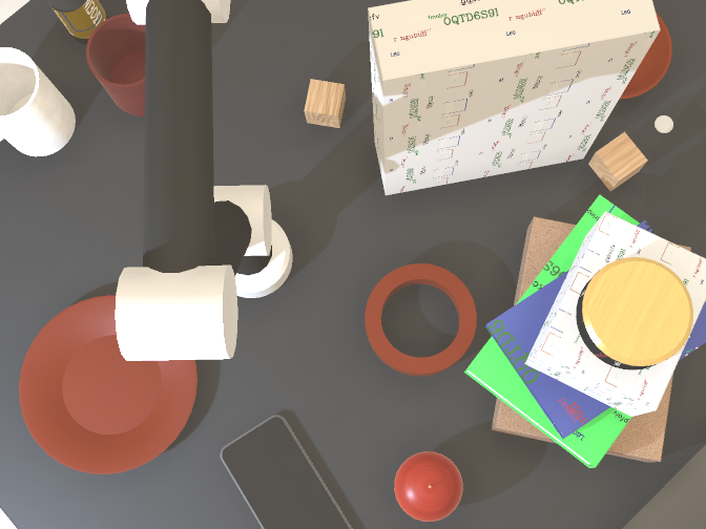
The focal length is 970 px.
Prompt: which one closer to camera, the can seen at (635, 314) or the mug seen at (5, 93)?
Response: Looks like the can.

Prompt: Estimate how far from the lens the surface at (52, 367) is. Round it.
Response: 95 centimeters from the camera.

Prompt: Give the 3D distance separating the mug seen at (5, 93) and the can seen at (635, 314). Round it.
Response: 65 centimeters

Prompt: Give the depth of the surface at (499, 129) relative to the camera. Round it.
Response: That's 85 centimeters.

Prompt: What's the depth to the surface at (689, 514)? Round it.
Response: I'd estimate 76 centimeters.

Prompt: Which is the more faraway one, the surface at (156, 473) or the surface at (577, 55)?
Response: The surface at (156, 473) is deeper.

